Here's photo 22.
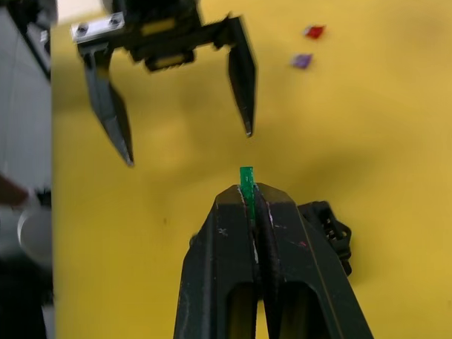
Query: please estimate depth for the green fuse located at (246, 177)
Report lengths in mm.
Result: 92
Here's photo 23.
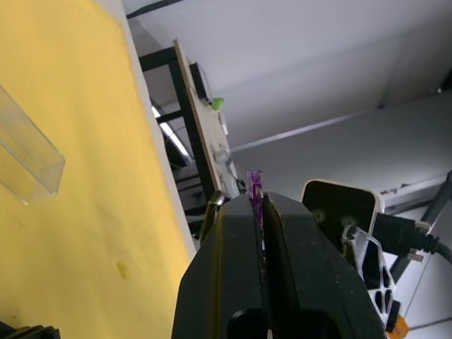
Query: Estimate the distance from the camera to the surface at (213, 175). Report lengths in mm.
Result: 1301
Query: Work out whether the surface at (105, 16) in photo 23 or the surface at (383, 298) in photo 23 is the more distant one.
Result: surface at (105, 16) in photo 23
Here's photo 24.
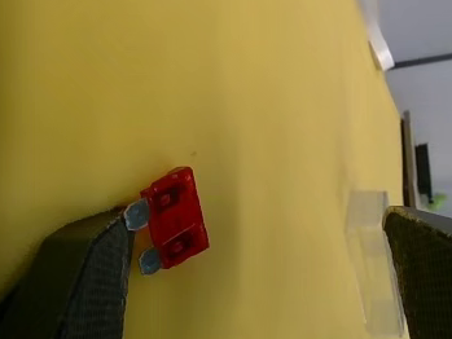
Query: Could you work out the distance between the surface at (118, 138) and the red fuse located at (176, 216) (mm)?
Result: 21
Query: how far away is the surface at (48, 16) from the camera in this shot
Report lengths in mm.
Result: 91
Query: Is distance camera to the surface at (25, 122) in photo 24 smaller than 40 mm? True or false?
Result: False
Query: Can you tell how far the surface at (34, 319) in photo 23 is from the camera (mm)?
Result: 201
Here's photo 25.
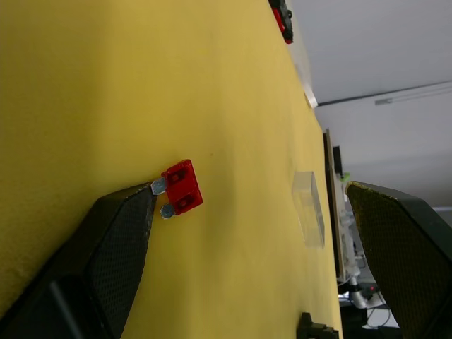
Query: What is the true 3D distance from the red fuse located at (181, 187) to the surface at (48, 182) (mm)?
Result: 44
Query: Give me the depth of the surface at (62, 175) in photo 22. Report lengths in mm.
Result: 261
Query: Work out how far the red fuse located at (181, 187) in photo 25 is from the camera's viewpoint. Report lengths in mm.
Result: 101
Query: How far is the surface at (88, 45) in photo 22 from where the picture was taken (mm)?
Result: 174
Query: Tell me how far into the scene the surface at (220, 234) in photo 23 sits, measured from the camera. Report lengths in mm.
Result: 72
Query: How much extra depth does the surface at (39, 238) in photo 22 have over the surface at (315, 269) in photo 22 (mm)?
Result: 319
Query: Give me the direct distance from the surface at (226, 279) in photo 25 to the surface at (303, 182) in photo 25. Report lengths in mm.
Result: 191
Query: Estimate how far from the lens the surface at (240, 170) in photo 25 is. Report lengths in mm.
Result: 185
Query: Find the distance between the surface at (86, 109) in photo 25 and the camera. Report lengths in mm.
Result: 81
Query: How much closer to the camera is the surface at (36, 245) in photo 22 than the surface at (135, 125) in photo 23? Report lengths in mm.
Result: 161
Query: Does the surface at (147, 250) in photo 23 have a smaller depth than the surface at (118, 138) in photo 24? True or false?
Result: False
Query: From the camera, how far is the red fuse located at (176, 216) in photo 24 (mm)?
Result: 109
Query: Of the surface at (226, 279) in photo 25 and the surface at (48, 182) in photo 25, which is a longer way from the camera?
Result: surface at (226, 279) in photo 25
